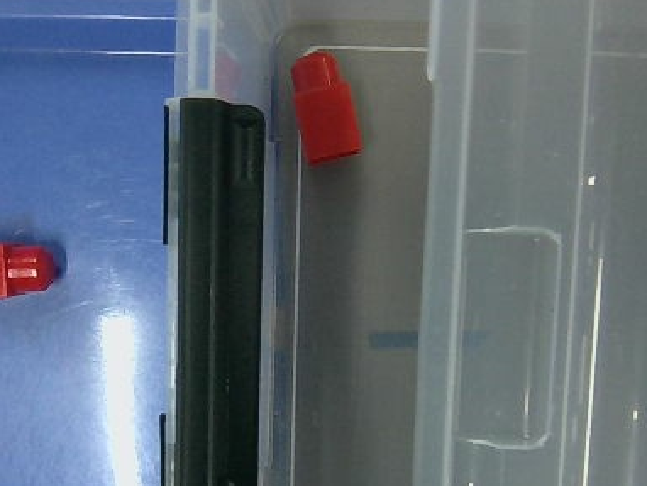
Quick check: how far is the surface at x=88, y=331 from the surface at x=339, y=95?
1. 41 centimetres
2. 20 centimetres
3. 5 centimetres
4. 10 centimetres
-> 2
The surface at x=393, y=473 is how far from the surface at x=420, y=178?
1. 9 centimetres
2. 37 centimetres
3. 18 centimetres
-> 3
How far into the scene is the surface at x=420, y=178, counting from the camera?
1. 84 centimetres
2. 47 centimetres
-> 2
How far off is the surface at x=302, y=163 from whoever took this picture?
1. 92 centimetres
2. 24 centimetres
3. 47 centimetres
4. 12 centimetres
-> 3
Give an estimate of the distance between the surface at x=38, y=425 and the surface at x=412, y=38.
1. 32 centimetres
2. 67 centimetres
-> 1
